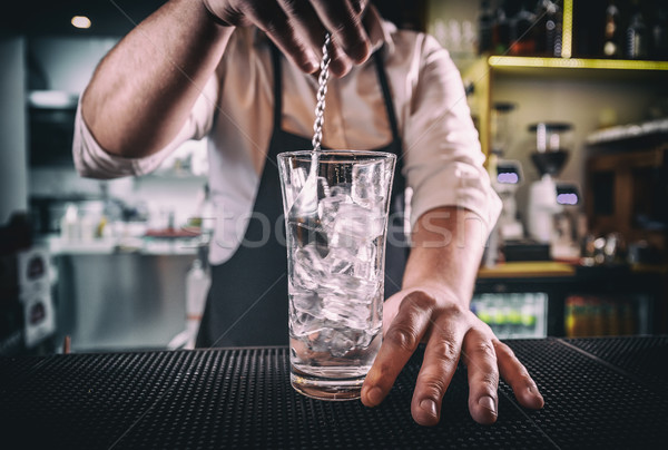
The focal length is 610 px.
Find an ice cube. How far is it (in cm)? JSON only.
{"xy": [369, 184], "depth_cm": 41.2}
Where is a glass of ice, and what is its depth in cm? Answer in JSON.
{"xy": [334, 266], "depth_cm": 40.7}
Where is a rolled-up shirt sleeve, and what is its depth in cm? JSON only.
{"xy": [444, 143], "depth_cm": 68.3}
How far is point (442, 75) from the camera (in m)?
0.74
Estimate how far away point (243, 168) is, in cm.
72.8
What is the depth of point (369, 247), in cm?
41.3
